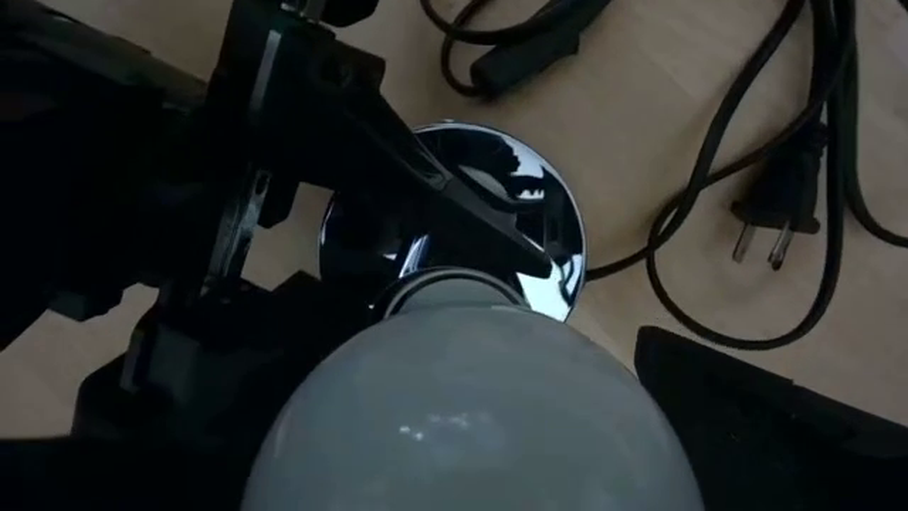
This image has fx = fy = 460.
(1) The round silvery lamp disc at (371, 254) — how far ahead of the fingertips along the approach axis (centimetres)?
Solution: 5.7
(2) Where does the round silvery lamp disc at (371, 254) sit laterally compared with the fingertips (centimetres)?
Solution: left: 4.0
